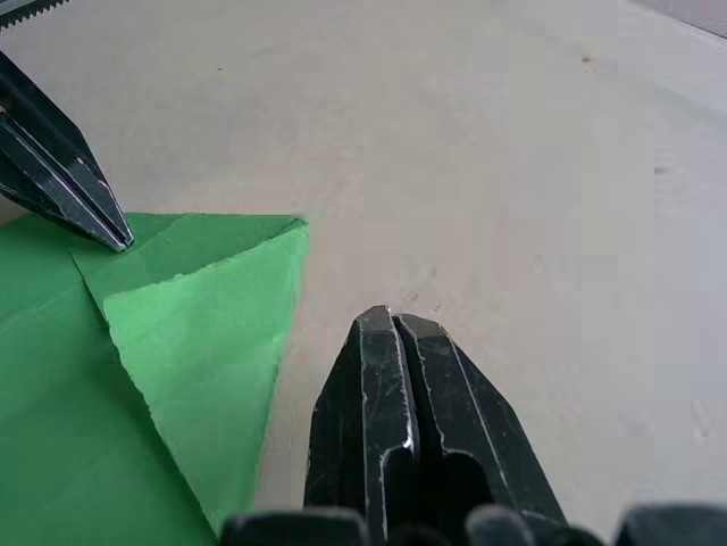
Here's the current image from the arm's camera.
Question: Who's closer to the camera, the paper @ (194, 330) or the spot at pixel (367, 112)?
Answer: the paper @ (194, 330)

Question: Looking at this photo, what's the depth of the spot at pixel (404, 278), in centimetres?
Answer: 13.0 cm

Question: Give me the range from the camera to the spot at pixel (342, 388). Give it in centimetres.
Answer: 6.7 cm

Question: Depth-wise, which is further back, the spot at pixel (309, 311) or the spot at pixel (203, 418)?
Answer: the spot at pixel (309, 311)

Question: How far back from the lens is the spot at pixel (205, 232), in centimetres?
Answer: 13.8 cm

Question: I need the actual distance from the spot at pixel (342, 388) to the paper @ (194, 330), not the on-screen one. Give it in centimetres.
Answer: 6.8 cm

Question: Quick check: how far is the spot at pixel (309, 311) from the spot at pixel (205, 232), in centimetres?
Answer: 4.3 cm

